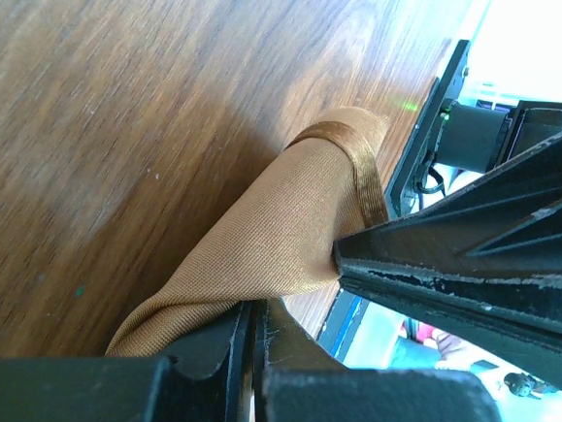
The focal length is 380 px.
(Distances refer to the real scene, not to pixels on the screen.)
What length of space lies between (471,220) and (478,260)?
0.02 metres

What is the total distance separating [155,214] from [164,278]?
0.95 inches

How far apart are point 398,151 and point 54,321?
30.5cm

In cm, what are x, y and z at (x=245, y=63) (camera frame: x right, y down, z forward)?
(-1.2, -4.8, 12.4)

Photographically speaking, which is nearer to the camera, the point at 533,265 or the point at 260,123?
the point at 533,265

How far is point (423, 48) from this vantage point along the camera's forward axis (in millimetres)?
302

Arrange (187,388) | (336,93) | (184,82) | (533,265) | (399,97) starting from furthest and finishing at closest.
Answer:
(399,97) > (336,93) > (184,82) > (533,265) > (187,388)

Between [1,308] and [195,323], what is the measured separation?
4.2 centimetres

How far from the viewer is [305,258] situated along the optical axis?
0.10 m

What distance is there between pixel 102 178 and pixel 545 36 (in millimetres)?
691

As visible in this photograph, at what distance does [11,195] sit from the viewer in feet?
0.24

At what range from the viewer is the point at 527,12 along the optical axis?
0.55m

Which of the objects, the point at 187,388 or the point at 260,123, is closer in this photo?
the point at 187,388

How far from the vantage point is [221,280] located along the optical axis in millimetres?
93

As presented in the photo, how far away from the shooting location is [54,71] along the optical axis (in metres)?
0.07

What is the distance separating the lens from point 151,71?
3.71 inches

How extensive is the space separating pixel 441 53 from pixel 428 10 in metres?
0.09

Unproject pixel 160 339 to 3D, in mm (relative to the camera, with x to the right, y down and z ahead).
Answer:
(-28, 30, 87)

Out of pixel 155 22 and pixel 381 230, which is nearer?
pixel 155 22

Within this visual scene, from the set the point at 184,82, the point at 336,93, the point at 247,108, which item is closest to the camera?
the point at 184,82

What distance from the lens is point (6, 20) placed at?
0.216 feet

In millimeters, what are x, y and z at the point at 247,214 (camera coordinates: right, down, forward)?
(-9, 1, 101)

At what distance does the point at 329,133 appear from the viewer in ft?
0.37
